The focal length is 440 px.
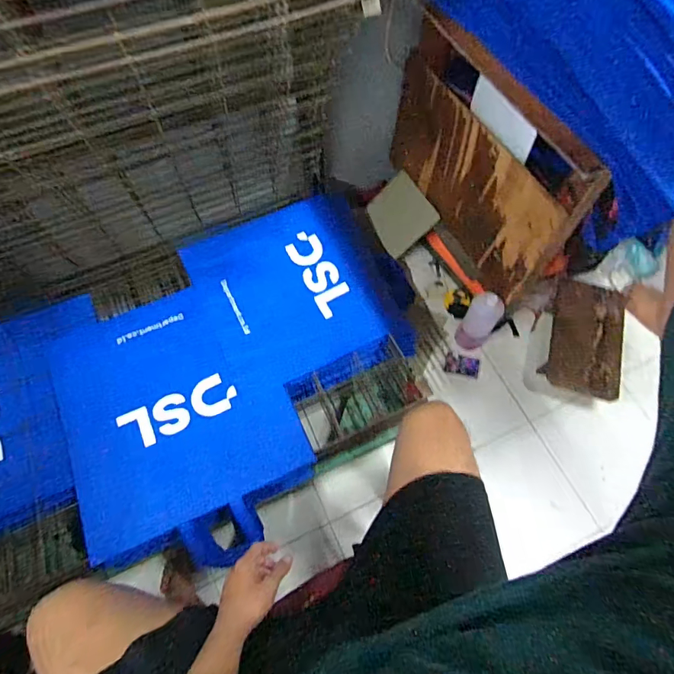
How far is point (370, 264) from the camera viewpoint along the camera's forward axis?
1.275 meters

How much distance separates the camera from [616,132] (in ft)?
1.692

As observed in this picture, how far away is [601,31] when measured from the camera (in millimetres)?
493

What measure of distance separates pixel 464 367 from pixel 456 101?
68.3 centimetres

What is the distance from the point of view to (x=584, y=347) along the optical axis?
3.989 ft

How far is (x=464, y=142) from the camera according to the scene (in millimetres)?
1041

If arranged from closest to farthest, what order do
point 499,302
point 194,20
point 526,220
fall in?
point 194,20 → point 526,220 → point 499,302

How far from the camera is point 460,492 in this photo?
0.666 m

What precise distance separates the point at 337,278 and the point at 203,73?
1.680ft

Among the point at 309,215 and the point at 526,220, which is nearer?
the point at 526,220

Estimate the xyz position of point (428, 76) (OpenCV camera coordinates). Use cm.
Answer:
(22.0, -62.9, 106.3)

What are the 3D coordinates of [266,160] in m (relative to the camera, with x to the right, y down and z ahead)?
(-0.168, -0.419, 1.044)

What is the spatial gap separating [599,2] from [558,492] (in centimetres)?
106.3

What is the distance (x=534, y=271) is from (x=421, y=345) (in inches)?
15.66

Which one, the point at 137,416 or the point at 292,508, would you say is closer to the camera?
the point at 137,416

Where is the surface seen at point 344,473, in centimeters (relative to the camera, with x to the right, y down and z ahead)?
(1.9, 36.4, 117.6)

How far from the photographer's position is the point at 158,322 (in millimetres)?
1056

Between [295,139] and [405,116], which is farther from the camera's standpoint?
[405,116]

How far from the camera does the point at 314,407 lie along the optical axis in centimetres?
123.1

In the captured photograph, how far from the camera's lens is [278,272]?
110.2 cm

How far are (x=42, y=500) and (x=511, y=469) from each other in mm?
1167

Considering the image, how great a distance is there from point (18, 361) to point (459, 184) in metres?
1.173

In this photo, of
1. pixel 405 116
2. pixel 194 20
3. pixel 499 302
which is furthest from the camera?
pixel 405 116
